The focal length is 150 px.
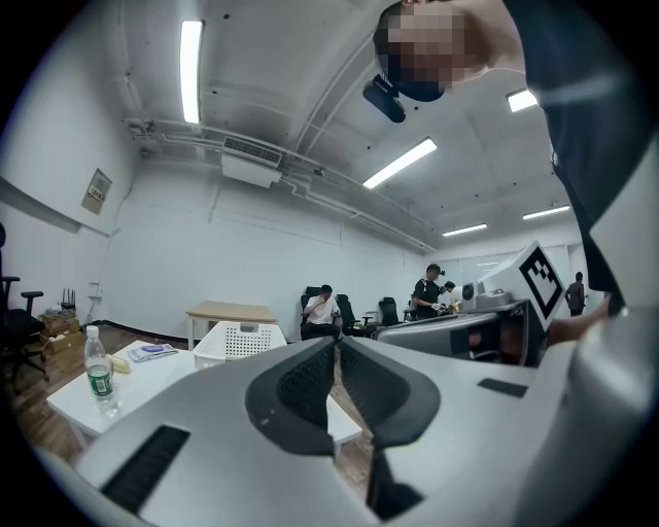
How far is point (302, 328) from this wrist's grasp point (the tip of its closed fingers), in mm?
2402

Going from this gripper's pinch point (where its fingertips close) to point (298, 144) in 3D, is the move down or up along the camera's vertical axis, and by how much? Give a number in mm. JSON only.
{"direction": "up", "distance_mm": 1869}

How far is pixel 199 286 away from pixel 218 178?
193.9cm

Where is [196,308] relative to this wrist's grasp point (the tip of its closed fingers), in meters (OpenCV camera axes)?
(-1.618, 0.487, 1.347)

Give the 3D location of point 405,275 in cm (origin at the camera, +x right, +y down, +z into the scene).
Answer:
(229.5, 39.7, 463.4)

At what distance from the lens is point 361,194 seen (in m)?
3.582

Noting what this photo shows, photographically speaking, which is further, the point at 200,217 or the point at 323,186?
the point at 323,186

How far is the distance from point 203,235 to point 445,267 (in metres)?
6.531

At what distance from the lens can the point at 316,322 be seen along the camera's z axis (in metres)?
2.457

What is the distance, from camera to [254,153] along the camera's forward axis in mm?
1846

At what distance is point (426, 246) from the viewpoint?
4.542 metres

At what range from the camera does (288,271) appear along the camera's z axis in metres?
2.835

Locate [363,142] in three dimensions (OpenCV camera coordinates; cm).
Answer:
(55.0, -209.5, 228.3)

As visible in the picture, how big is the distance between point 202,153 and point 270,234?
76.84 inches

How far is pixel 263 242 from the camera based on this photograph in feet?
8.680

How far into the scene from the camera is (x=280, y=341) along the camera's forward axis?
21.24 inches

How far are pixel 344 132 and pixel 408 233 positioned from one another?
11.372 ft

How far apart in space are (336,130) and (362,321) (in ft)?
13.020

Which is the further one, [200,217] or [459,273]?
[459,273]

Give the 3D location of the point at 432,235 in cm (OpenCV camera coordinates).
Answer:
(378.9, -104.2, 522.7)

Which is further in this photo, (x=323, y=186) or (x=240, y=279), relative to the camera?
(x=323, y=186)

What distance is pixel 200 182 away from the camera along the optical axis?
2086 mm

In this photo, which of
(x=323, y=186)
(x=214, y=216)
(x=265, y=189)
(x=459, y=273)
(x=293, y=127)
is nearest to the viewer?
(x=293, y=127)

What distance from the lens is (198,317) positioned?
128.0 centimetres

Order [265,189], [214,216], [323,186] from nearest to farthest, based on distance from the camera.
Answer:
[214,216], [265,189], [323,186]

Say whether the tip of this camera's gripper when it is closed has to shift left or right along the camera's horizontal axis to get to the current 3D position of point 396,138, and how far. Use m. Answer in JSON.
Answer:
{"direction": "right", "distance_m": 1.073}

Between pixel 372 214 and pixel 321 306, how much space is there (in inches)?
103.81
